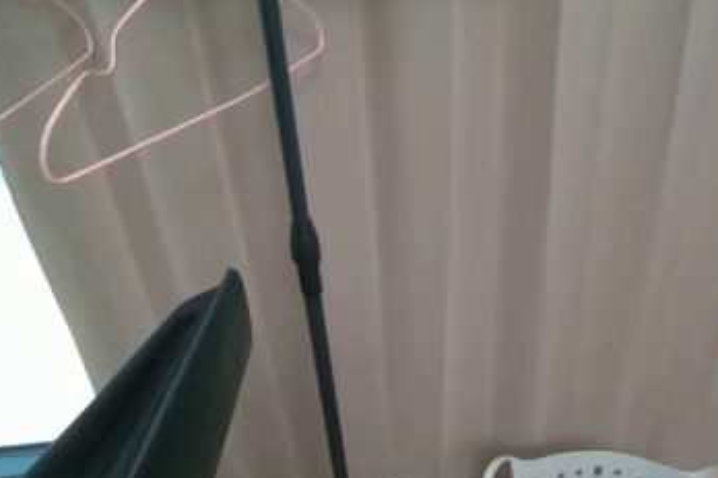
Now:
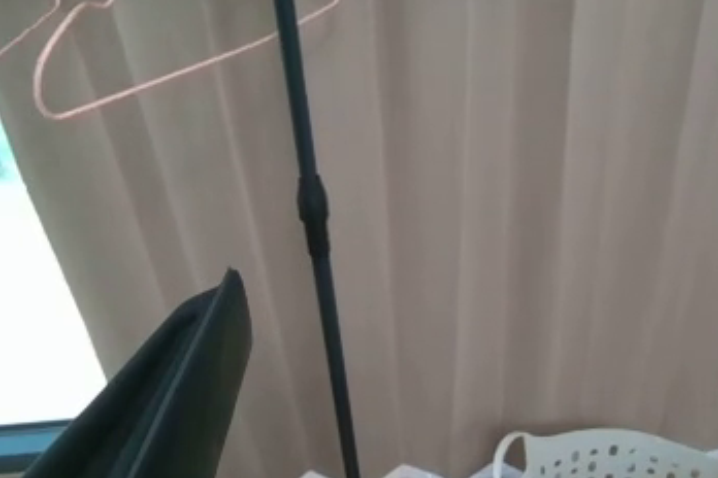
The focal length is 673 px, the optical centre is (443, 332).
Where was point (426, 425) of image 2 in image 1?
[415, 445]
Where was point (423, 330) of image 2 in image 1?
[413, 354]
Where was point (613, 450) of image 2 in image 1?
[598, 470]
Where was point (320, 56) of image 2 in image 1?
[310, 96]
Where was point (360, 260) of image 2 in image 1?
[350, 289]
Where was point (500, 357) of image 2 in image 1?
[487, 379]
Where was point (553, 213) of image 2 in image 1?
[538, 242]
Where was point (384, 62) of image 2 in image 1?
[373, 101]
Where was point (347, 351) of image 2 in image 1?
[338, 375]
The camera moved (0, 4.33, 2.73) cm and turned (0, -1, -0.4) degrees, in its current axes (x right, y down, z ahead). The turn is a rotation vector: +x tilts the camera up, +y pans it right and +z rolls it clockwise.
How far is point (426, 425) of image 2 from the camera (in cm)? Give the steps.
In image 1: (415, 445)
Lens distortion: small
Corrected for the turn = (415, 445) rotated by (0, 1, 0.4) degrees = (426, 445)
Parallax in y = 445 - 425 = 20 px
Pixels from centre = 445 - 332 = 113 px
Depth = (focal length × move down - pixels from centre × move ahead) / parallax = (673 × 4.33 - 113 × 2.73) / 20 = (2914.09 - 308.49) / 20 = 2605.6 / 20 = 130.3 cm
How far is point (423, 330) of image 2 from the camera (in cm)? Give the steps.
In image 1: (413, 354)
Lens distortion: small
Corrected for the turn = (413, 354) rotated by (0, 1, 0.4) degrees = (425, 354)
Parallax in y = 354 - 330 = 24 px
Pixels from centre = 354 - 332 = 22 px
Depth = (focal length × move down - pixels from centre × move ahead) / parallax = (673 × 4.33 - 22 × 2.73) / 24 = (2914.09 - 60.06) / 24 = 2854.03 / 24 = 118.9 cm
